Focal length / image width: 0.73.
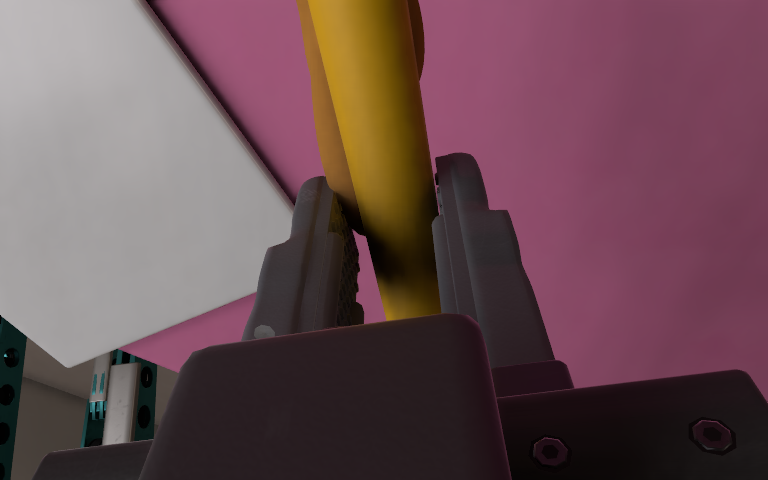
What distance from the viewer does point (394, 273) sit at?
147 millimetres

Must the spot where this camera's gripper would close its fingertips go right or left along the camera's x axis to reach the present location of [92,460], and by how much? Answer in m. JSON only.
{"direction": "left", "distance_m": 0.043}

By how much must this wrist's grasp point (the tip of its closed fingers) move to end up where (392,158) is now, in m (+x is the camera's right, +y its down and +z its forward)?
(-0.001, -0.009, -0.032)

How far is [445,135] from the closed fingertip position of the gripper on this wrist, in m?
0.153

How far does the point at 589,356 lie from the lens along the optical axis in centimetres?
40.2

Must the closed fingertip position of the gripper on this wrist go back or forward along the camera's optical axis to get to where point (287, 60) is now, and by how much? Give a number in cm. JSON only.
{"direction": "forward", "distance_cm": 12.0}

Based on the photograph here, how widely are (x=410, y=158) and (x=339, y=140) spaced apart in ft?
0.061

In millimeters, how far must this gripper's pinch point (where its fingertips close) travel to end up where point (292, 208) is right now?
174

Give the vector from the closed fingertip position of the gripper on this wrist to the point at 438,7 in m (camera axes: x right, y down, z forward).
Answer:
(0.022, -0.099, 0.104)

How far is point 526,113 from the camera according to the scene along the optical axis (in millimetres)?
293

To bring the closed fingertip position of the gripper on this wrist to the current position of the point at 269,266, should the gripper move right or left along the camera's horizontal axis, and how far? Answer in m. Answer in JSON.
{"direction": "left", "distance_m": 0.028}

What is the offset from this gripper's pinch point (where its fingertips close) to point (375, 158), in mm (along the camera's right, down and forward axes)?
(-5, -9, -32)

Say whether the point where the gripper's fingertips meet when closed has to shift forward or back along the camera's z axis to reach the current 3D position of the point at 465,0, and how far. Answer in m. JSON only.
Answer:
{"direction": "forward", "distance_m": 0.103}

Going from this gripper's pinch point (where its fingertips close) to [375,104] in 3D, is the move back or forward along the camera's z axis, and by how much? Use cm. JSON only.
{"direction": "back", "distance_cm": 4.0}

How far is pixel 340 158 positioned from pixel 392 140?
18mm

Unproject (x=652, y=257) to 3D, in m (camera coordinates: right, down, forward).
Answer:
(0.165, 0.011, 0.349)

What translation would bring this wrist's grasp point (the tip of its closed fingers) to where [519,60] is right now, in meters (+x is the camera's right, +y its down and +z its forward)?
(0.063, -0.079, 0.119)

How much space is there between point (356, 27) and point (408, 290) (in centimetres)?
6.8

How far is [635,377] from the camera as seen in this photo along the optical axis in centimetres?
41.5

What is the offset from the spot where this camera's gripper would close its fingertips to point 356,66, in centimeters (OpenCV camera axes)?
(-0.9, -2.6, -4.4)
